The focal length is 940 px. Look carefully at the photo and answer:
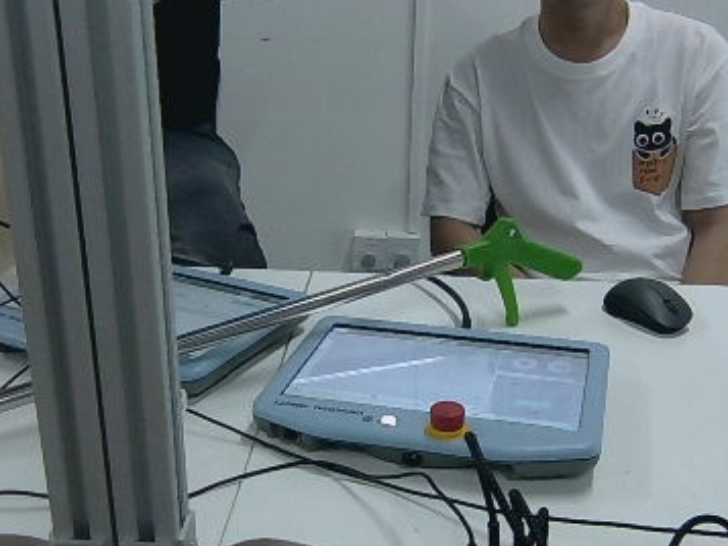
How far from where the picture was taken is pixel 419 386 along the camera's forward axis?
33.47 inches

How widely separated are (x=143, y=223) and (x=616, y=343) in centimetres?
70.5

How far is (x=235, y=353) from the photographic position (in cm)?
91.1

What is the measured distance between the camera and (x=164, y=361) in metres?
0.441

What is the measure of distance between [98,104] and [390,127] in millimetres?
2012

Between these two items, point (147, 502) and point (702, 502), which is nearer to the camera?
point (147, 502)

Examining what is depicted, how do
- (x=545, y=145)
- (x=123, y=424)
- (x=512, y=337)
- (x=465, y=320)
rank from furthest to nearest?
(x=545, y=145) → (x=465, y=320) → (x=512, y=337) → (x=123, y=424)

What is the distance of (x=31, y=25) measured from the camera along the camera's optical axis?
39.2cm

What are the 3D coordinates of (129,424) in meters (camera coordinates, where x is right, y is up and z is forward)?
(-0.111, -0.072, 0.451)

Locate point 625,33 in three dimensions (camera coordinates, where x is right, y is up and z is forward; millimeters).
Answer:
(397, 364, 1429)

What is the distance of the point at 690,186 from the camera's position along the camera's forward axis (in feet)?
4.656

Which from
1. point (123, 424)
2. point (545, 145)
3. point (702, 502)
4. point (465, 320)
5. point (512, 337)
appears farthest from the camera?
point (545, 145)

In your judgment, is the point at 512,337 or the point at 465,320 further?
the point at 465,320

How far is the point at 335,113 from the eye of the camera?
2.371m

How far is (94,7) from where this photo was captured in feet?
1.276

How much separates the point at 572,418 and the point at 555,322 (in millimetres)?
275

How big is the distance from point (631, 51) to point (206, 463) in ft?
3.167

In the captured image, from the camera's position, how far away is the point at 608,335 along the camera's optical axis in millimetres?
1023

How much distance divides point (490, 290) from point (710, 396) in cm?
31.7

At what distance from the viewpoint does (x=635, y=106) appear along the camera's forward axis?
141.5 cm

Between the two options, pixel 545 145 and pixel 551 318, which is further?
pixel 545 145

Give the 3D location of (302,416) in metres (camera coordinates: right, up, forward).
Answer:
(-0.051, -0.121, 0.791)

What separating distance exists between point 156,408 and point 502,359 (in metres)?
0.507
